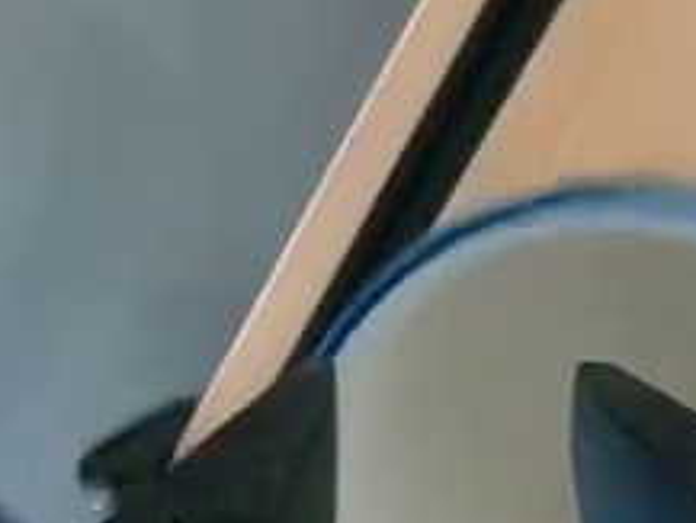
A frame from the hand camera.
Relative to the camera, point (190, 296) sits at a depth of 1.29 m.
Point (1, 502) lies at roughly 1.39 m from the camera.
Of point (501, 59) and point (562, 380), the more distant from the viewpoint is point (501, 59).
In the depth comparison of point (675, 75) and point (126, 293), the closer one is point (675, 75).
The Euclidean distance from point (501, 59) to point (126, 293) measures 1.02 m.
The camera sees point (120, 248) at a depth of 1.30 m.
Measured in 3D, the distance from point (120, 248) to point (562, 380) is 1.13 m.
In the real scene, point (190, 296) and point (1, 502) are separated by 0.39 m, point to point.
